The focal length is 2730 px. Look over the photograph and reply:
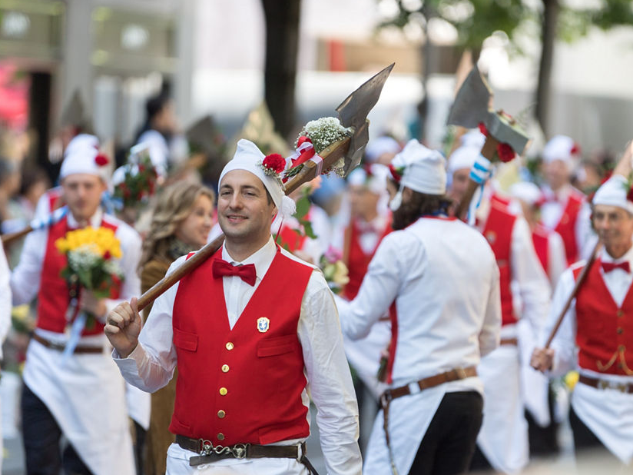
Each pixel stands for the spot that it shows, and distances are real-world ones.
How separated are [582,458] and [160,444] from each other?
7.03 feet

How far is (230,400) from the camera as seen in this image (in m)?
9.59

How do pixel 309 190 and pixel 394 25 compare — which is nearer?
pixel 309 190

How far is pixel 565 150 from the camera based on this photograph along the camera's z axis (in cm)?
2786

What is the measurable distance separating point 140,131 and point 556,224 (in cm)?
431

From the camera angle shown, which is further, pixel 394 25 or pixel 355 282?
pixel 394 25

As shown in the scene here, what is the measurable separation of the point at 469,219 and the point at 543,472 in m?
10.9

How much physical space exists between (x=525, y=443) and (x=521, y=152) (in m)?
3.86

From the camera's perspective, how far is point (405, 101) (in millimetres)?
50377

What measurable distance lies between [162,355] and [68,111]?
1328cm

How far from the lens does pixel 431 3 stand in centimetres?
2963

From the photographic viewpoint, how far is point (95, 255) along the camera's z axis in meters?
14.4

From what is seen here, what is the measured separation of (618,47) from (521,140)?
5739 centimetres

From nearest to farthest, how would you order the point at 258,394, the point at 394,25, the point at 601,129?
the point at 258,394
the point at 394,25
the point at 601,129

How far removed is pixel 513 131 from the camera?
14190 mm

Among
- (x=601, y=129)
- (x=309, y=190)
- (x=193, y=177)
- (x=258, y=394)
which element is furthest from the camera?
(x=601, y=129)

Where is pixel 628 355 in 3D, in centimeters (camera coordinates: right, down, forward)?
(164, 62, 1435)

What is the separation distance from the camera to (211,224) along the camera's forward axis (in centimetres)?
1455

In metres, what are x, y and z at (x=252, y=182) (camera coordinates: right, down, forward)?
(-0.23, -0.20, 9.88)

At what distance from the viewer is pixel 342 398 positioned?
982cm

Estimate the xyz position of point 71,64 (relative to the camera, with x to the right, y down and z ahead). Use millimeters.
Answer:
(-3704, -2614, 41264)

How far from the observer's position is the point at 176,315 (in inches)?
396

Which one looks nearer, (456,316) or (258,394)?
(258,394)
